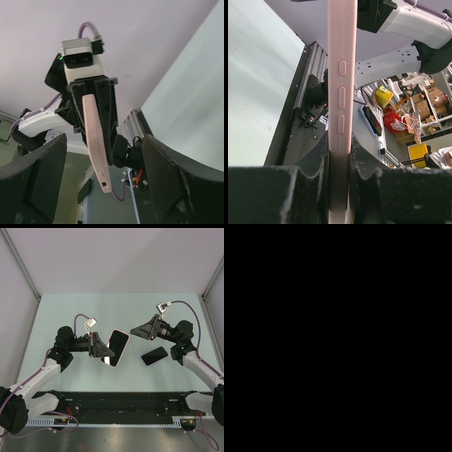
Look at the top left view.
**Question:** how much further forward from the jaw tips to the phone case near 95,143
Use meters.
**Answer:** Looks like 0.006 m.

